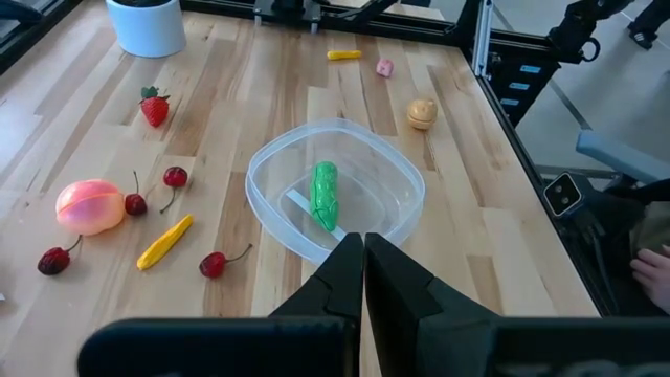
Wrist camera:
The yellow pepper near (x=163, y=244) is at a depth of 0.325m.
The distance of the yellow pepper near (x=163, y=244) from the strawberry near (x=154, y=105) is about 0.196m.
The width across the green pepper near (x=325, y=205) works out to 0.029m.
